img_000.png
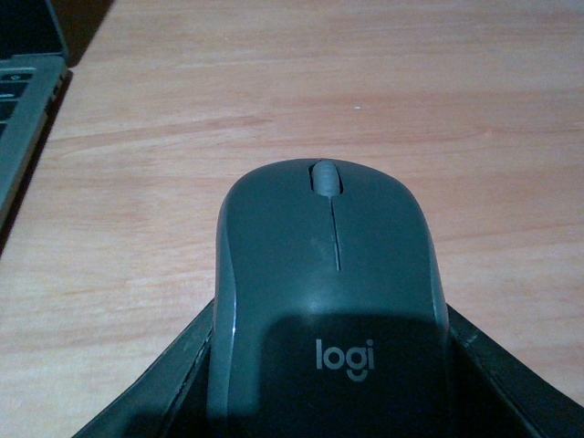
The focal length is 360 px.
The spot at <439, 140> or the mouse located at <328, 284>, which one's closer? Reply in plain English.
The mouse located at <328, 284> is closer.
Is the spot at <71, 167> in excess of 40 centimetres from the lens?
No.
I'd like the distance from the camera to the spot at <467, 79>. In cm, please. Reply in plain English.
Roughly 23.7 centimetres from the viewpoint.
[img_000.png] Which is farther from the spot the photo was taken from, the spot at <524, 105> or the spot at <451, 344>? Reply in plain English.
The spot at <524, 105> sits farther back.
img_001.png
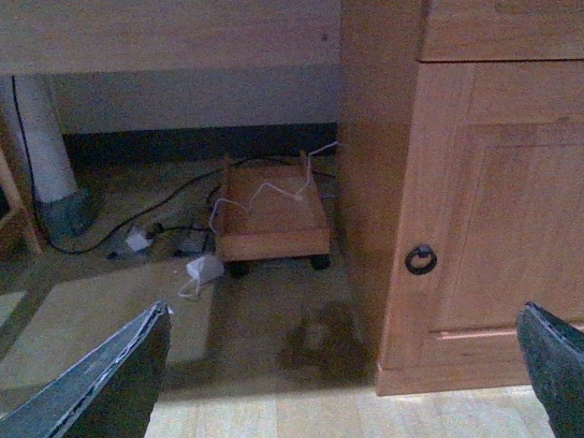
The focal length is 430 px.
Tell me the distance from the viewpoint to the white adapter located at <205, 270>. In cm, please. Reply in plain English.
103.6 centimetres, roughly.
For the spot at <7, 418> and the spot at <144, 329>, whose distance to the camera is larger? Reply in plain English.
The spot at <144, 329> is the more distant one.
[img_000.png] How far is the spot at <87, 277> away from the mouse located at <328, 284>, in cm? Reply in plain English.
That's roughly 10.6 centimetres.
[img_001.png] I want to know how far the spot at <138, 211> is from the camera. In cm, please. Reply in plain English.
Looks like 137.4 centimetres.
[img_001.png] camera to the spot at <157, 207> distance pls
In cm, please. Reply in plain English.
139.3 centimetres.
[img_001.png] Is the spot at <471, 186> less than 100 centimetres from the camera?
Yes.
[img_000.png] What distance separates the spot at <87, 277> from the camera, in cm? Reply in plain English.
I'd say 13.8 centimetres.
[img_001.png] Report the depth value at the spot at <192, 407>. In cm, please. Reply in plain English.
Its depth is about 70.5 centimetres.
